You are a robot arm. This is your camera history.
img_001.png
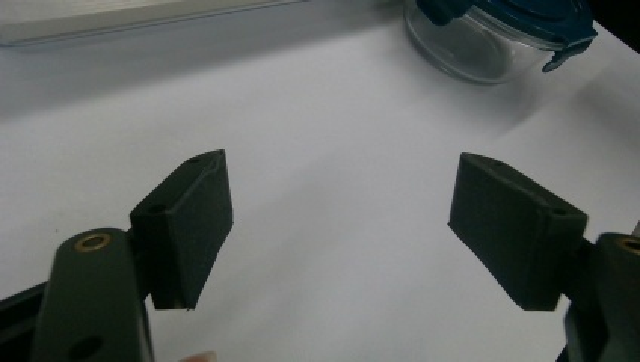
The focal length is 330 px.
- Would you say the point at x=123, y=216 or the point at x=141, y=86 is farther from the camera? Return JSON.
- {"result": "point at x=141, y=86"}
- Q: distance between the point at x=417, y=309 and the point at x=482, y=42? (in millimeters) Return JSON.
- {"result_mm": 281}
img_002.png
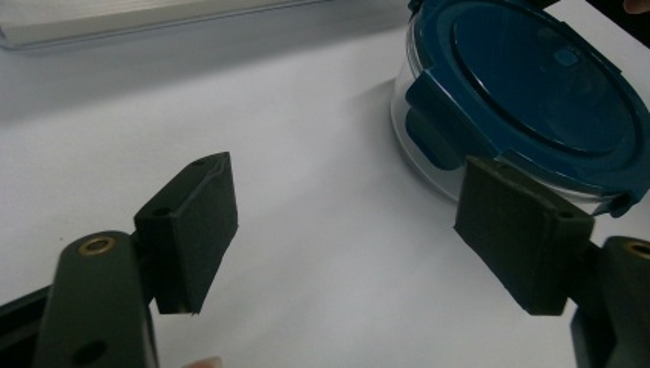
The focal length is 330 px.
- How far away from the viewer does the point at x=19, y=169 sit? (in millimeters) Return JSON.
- {"result_mm": 142}
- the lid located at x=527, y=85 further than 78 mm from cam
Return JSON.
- {"result": true}
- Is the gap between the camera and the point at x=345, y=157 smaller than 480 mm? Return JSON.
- {"result": true}
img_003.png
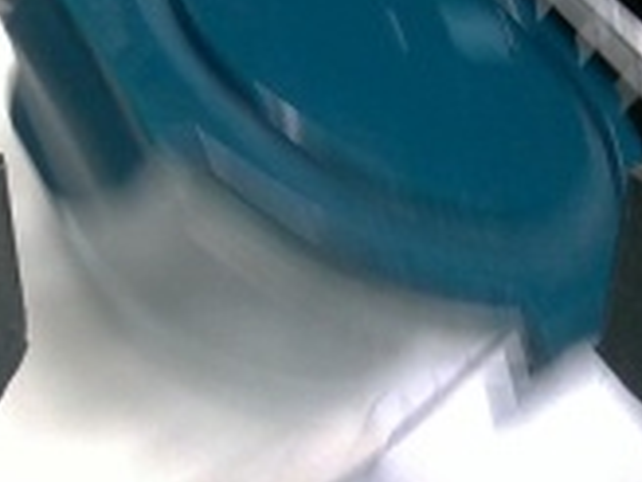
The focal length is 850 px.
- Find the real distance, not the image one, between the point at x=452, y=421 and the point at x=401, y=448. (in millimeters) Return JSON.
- {"result_mm": 48}
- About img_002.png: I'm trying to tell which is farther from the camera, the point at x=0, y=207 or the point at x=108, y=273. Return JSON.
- {"result": "point at x=0, y=207"}
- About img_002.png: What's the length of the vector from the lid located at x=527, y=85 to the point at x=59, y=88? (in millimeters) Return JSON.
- {"result_mm": 237}
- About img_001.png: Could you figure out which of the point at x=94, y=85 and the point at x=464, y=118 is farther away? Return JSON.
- {"result": "point at x=464, y=118"}
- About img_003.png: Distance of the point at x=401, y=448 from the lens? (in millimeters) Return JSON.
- {"result_mm": 484}
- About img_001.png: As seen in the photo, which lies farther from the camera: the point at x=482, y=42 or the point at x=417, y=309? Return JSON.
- {"result": "point at x=482, y=42"}
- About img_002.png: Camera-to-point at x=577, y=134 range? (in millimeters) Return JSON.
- {"result_mm": 158}
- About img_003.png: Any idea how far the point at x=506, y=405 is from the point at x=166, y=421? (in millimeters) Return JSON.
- {"result_mm": 245}
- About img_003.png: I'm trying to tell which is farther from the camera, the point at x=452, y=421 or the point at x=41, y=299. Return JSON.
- {"result": "point at x=452, y=421"}
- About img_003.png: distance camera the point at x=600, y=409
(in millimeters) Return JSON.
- {"result_mm": 596}
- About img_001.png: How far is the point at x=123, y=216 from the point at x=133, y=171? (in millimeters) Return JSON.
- {"result_mm": 24}
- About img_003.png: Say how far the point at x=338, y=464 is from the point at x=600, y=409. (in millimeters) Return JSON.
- {"result_mm": 242}
